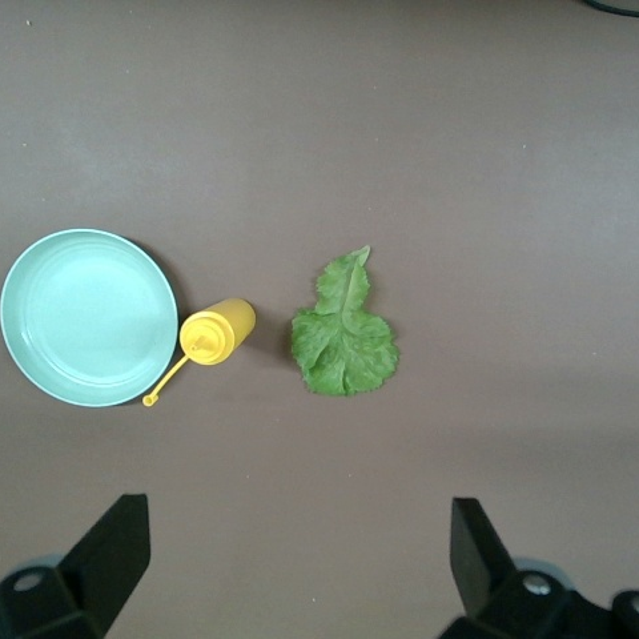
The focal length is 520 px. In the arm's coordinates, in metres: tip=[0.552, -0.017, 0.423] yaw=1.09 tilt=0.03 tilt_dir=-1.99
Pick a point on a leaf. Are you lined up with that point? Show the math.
Leaf: at (345, 352)
Where the gripper would land: (335, 332)
Offset right in the image: about 0.010 m
Offset up in the image: about -0.024 m
Image right, in the arm's axes = (cos(yaw), sin(yaw)) = (cos(1.09), sin(1.09)) = (0.462, 0.887)
Image up, in the arm's axes = (-sin(yaw), cos(yaw)) = (-0.887, 0.462)
Move = offset right * image right + offset up * image up = 0.010 * (0.462, 0.887) + (-0.024) * (-0.887, 0.462) = (0.026, -0.002) m
New position = tip + move = (0.552, -0.017) + (0.026, -0.002) = (0.578, -0.019) m
Distance to move = sqrt(0.026^2 + (-0.002)^2) = 0.026 m
Lined up (within 0.02 m)? 0.026 >= 0.02, so no
